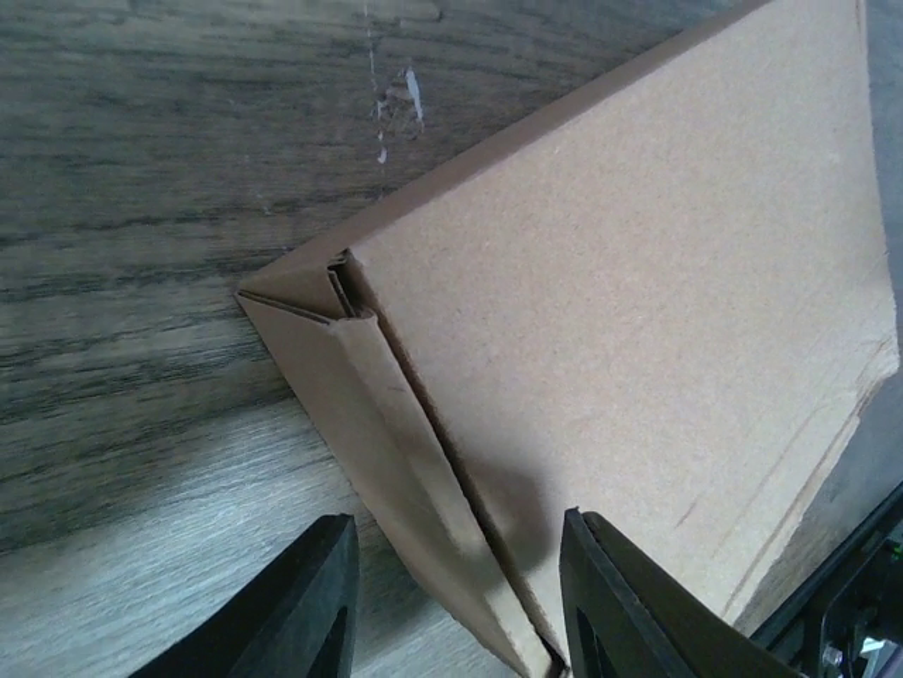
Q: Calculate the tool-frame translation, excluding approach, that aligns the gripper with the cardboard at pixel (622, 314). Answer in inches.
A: right 1.2 in; up 1.3 in
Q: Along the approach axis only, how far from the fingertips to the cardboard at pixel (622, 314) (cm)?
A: about 2.6 cm
